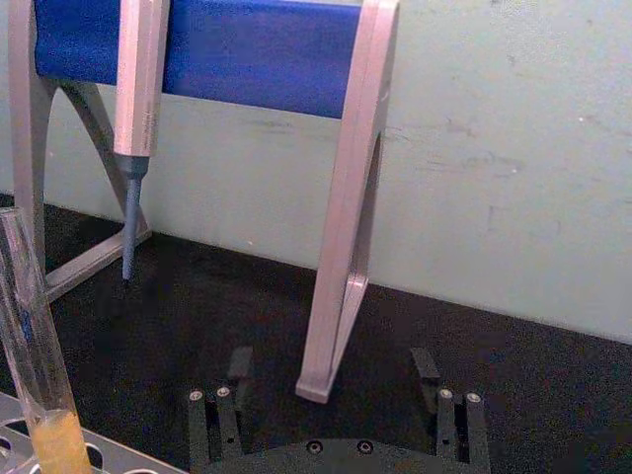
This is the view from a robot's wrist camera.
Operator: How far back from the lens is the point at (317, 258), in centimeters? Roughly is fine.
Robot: About 46 cm.
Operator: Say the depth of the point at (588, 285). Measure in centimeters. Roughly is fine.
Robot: About 38 cm.
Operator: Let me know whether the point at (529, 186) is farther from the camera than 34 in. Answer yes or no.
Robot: No.
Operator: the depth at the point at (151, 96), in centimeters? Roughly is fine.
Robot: About 27 cm.
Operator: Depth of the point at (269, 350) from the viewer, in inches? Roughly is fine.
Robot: About 14 in.
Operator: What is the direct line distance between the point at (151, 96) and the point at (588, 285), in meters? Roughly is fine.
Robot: About 0.42 m.
